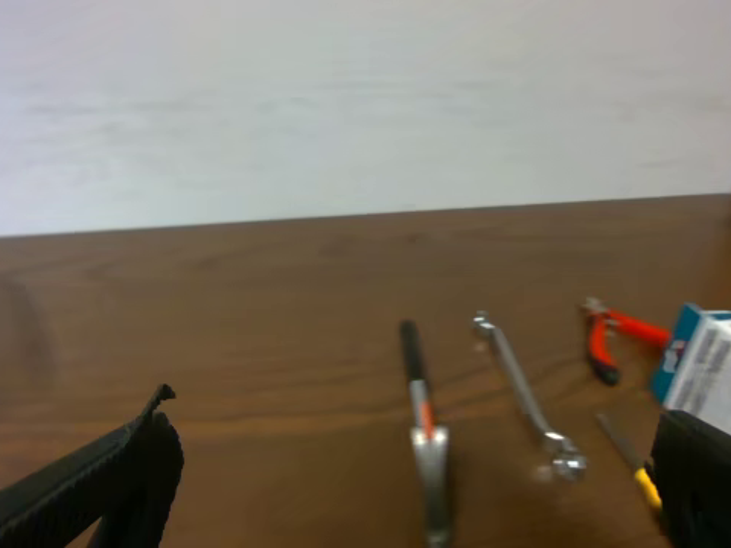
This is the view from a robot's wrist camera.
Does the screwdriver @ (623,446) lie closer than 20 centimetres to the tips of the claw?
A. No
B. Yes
A

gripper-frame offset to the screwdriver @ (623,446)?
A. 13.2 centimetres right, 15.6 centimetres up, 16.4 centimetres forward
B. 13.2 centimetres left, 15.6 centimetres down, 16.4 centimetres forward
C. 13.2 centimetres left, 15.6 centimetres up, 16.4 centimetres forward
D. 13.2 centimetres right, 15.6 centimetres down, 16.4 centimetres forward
D

